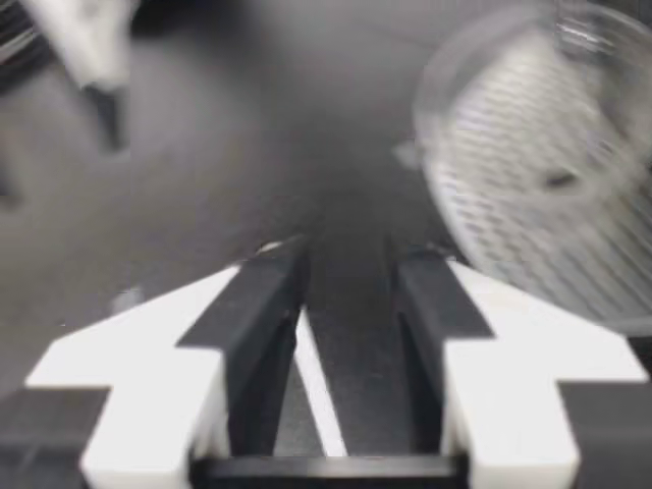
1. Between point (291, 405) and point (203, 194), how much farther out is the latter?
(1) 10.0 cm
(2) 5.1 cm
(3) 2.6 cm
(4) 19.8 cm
1
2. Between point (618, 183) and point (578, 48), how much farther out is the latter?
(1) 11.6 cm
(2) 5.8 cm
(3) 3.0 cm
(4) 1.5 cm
2
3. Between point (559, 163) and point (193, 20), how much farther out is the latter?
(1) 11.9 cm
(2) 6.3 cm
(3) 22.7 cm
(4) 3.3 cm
3
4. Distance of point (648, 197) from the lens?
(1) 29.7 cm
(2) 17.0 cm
1
